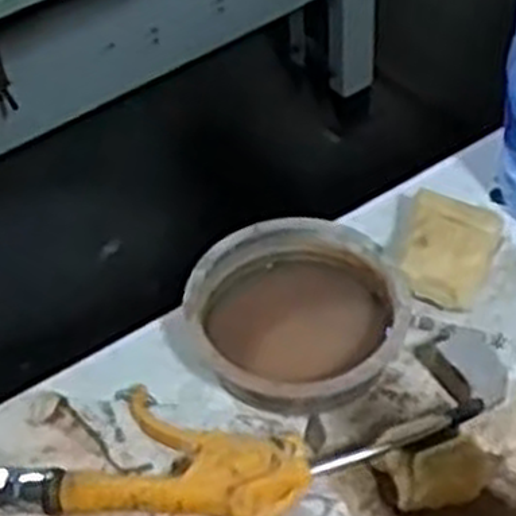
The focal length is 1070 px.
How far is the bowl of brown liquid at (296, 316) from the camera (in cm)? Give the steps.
Edges: (181, 313), (412, 313)
True size ≈ 13.6 cm
Size in the image = 412 - 181 = 231 px
Distance from the camera = focal length × true size / size in the image = 1070 × 13.6 / 231 = 63.0 cm
